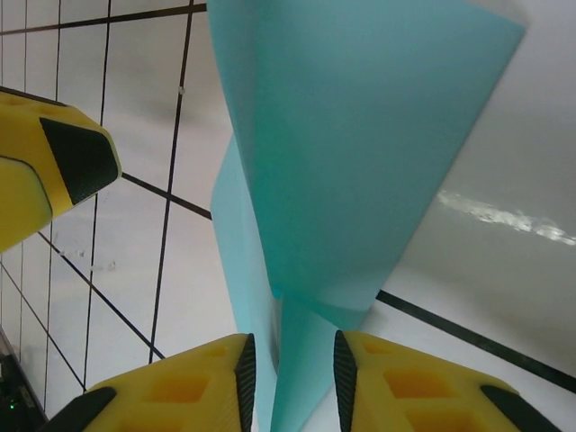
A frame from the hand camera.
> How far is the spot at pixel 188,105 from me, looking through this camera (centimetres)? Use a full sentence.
From the lens, the spot at pixel 188,105 is about 18.8 centimetres away.
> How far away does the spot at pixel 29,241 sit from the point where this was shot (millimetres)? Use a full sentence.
From where the picture was taken, the spot at pixel 29,241 is about 400 millimetres away.
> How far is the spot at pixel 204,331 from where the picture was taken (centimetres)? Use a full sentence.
From where the picture was taken, the spot at pixel 204,331 is about 19.0 centimetres away.
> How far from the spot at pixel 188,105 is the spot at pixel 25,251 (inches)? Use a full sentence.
Going straight from the spot at pixel 25,251 to the spot at pixel 188,105 covers 13.8 inches.
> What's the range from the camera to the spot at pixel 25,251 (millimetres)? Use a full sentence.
The range from the camera to the spot at pixel 25,251 is 411 millimetres.
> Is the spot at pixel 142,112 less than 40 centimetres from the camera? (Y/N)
Y.
